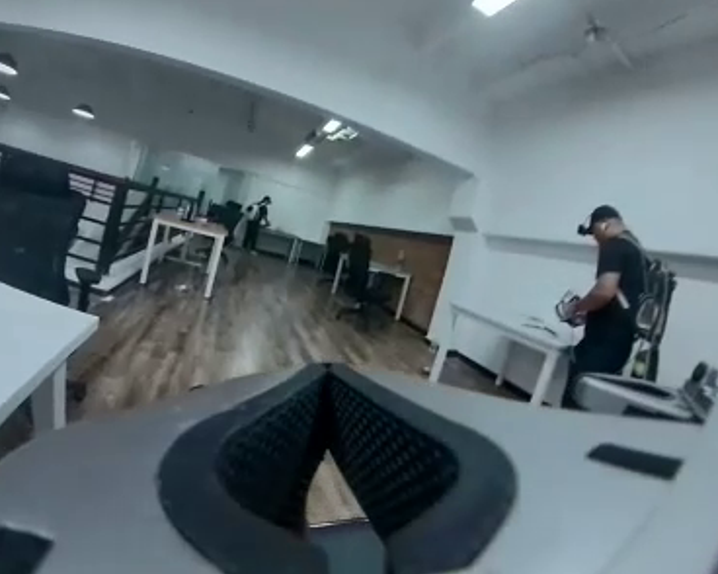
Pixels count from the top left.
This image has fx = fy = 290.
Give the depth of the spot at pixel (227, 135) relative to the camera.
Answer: ~429 centimetres.
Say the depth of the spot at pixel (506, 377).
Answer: ~297 centimetres.
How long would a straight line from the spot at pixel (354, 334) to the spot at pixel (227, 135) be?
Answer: ~391 centimetres.
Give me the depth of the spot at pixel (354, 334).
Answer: ~352 centimetres.
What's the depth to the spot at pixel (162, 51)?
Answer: ~171 centimetres.
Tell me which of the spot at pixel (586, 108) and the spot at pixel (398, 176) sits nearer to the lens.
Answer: The spot at pixel (586, 108).
